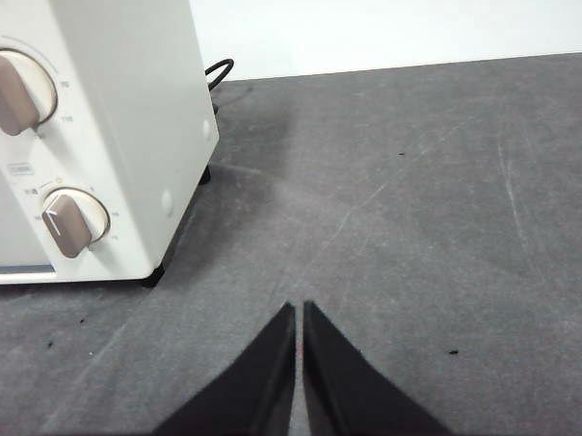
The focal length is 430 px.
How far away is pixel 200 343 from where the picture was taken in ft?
0.875

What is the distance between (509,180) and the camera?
37.7 centimetres

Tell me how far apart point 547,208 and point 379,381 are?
32.0 cm

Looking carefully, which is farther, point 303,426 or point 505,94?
point 505,94

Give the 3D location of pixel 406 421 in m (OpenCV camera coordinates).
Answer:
(0.018, 0.032, 0.068)

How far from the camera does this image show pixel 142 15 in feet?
0.900

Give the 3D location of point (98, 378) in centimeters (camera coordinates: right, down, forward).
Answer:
(-11.0, 9.2, 25.3)

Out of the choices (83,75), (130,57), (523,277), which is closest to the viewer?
(83,75)

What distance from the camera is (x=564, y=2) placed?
23.48 inches

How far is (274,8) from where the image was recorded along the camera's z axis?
24.78 inches

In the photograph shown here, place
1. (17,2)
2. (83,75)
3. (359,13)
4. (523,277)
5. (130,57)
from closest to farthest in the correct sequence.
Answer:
(17,2), (83,75), (130,57), (523,277), (359,13)

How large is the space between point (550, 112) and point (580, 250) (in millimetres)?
249

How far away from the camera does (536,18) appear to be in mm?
611

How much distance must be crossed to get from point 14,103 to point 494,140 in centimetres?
41.3

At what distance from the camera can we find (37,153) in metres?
0.229

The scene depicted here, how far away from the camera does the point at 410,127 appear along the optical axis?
48.8 centimetres

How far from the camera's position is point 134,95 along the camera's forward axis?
0.262 metres

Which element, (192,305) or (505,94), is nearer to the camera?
(192,305)

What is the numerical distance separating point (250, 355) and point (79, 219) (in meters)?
0.193

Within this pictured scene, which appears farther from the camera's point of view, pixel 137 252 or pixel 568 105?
pixel 568 105

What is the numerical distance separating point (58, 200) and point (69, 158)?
0.026m

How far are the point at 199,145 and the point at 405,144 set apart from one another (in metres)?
0.214

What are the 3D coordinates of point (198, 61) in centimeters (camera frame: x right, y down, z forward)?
(-8.2, -13.9, 38.5)
